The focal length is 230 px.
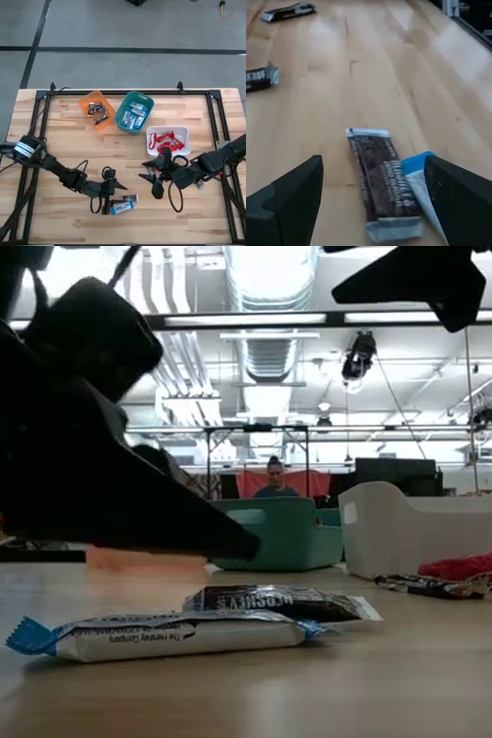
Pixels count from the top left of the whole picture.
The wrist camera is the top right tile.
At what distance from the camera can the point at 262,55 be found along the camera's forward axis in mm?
239

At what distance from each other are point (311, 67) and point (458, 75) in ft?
0.509

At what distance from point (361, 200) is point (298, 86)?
12.3cm

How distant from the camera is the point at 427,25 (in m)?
0.355

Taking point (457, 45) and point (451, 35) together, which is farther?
point (451, 35)

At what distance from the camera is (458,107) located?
0.665 feet

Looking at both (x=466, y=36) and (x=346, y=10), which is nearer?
(x=466, y=36)

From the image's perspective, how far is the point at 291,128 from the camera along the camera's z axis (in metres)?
0.164

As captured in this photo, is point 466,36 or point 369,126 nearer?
point 369,126

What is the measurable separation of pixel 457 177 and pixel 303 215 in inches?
2.18

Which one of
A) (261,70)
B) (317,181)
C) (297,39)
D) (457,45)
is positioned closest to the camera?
(317,181)

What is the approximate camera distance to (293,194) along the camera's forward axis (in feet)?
0.219

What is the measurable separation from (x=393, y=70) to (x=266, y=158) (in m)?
0.155

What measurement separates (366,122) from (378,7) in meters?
0.300

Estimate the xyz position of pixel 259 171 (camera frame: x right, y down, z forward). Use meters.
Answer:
(-0.067, 0.030, 0.133)

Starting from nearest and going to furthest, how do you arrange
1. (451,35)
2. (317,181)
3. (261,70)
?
1. (317,181)
2. (261,70)
3. (451,35)

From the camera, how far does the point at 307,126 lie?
166 millimetres

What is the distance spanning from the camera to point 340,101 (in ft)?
0.634

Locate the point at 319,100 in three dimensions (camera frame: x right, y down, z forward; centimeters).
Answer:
(-4.3, -1.9, 19.1)

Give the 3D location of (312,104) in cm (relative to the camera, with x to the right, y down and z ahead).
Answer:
(-4.7, -1.5, 18.6)

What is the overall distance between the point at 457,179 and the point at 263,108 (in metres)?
0.153

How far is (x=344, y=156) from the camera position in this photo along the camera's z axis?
14.9 cm

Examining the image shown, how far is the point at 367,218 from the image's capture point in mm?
113
